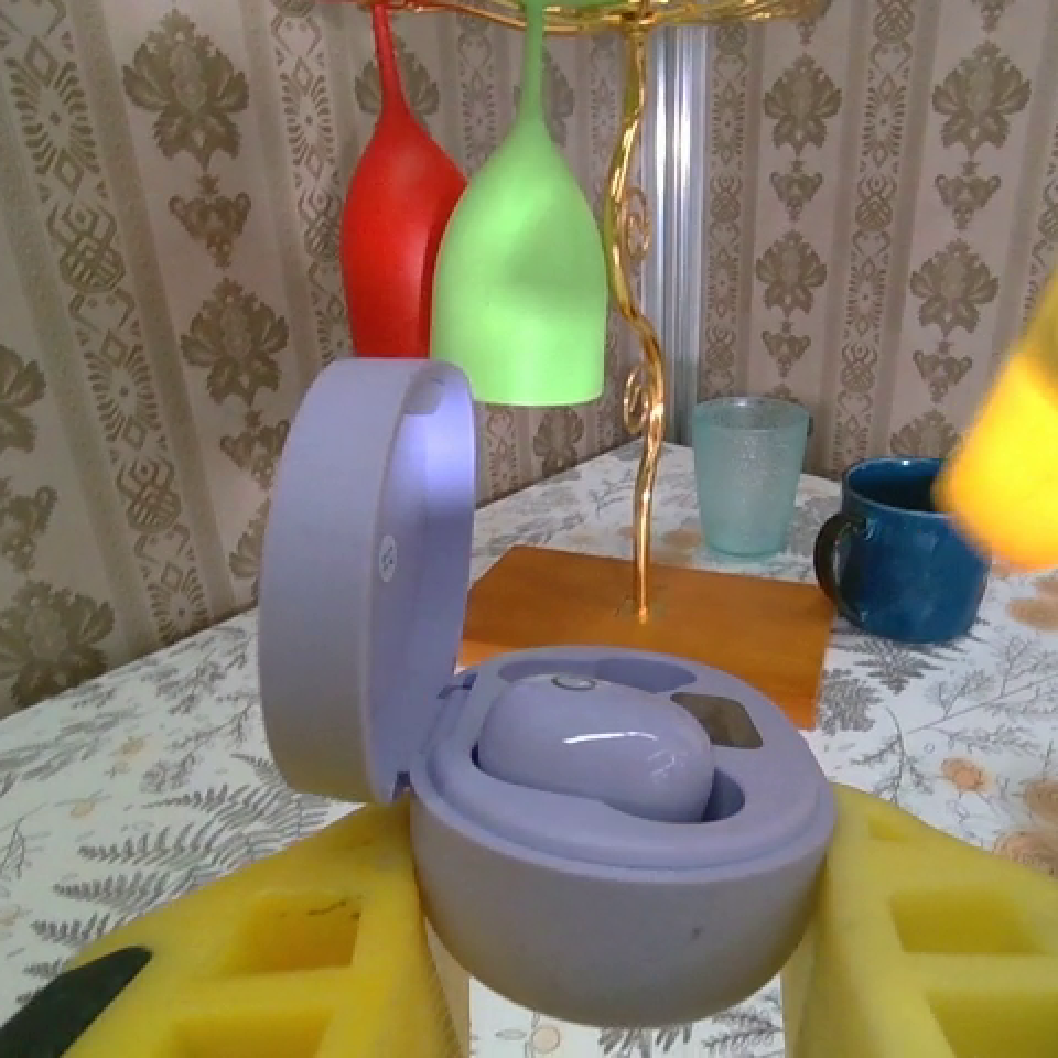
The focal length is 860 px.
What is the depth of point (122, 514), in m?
0.478
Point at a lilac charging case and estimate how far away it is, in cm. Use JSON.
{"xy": [600, 915], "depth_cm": 6.3}
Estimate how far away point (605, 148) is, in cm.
72.5
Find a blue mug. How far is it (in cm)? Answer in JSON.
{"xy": [895, 563], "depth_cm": 46.6}
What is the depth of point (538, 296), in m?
0.361
